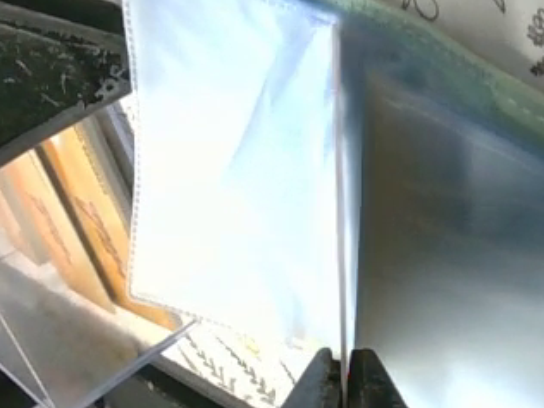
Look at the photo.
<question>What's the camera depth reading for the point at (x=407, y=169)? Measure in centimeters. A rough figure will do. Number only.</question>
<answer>15</answer>
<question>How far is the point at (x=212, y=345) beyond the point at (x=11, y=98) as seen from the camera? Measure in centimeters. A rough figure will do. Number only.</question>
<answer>11</answer>
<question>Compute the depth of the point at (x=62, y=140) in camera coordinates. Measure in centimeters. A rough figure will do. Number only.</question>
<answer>28</answer>
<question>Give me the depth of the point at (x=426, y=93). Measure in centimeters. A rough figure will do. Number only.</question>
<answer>14</answer>
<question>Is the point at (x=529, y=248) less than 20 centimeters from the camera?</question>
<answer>yes</answer>
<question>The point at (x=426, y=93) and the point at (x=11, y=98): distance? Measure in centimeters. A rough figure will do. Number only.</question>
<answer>10</answer>
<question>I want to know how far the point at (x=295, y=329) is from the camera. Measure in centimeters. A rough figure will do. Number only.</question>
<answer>19</answer>
